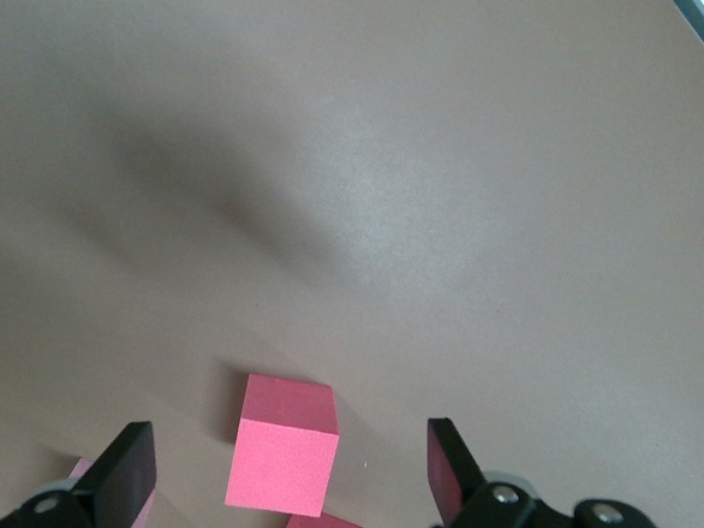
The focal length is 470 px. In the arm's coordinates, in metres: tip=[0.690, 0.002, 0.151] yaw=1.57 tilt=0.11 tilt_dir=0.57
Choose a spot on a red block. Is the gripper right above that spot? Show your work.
Red block: pixel (286, 445)
Where the gripper would land: (290, 296)
Offset right in the picture ~ -0.005 m
Offset up in the picture ~ -0.075 m
Picture right, in the arm's axes = (cos(yaw), sin(yaw)) = (cos(1.57), sin(1.57)) = (0.001, 1.000)
Picture up, in the arm's axes = (-sin(yaw), cos(yaw)) = (-1.000, 0.001)
Move = offset right * picture right + offset up * picture up = -0.005 * (0.001, 1.000) + (-0.075) * (-1.000, 0.001) = (0.075, -0.005) m
Target = tip + move = (0.690, 0.002) + (0.075, -0.005) = (0.765, -0.003) m
Length of the move = sqrt(0.075**2 + (-0.005)**2) = 0.075 m
Lined up (within 0.02 m)? 0.075 >= 0.02, so no
